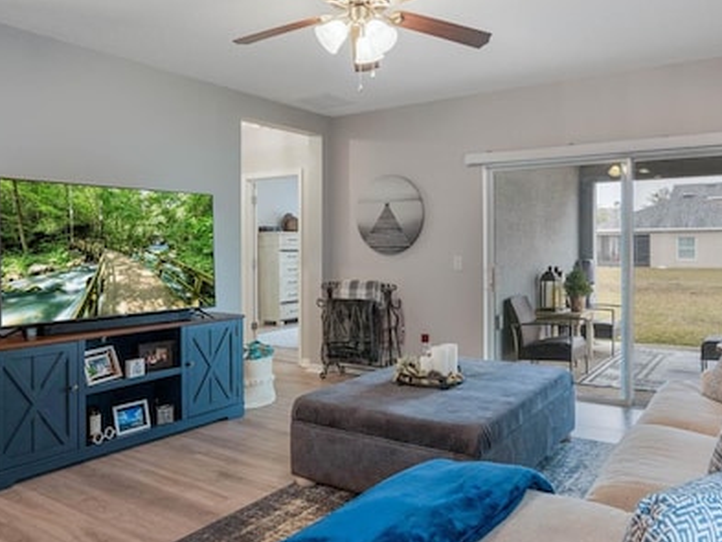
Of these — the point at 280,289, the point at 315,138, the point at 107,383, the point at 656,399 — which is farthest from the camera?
the point at 280,289

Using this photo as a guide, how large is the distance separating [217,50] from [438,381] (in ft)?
8.50

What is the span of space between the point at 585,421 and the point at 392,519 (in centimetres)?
299

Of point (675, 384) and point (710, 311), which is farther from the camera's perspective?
point (710, 311)

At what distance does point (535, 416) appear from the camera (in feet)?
10.0

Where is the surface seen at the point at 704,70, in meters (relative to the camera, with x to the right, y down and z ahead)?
(2.46, -1.43, 3.92)

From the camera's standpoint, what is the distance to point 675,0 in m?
2.94

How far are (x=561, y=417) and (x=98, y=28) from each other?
3622mm

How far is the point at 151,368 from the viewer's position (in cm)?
397

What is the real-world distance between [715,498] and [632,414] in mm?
3799

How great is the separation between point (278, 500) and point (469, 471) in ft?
4.73

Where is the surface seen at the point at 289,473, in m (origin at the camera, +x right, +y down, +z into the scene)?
(-0.38, 1.11, 3.30)

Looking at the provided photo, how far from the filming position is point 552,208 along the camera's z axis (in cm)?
484

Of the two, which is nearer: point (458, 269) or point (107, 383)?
point (107, 383)

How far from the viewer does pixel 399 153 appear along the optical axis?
17.9ft

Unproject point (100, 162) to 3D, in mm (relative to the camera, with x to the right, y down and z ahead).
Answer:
(-1752, -741, 4054)

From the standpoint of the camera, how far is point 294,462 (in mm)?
3139

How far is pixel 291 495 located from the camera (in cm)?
300

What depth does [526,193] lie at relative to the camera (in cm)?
497

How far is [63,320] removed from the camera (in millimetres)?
3617

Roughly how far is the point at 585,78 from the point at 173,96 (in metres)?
3.19

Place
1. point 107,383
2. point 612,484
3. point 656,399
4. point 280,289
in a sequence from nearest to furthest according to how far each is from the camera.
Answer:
point 612,484, point 656,399, point 107,383, point 280,289

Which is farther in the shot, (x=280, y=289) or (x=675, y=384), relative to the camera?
(x=280, y=289)
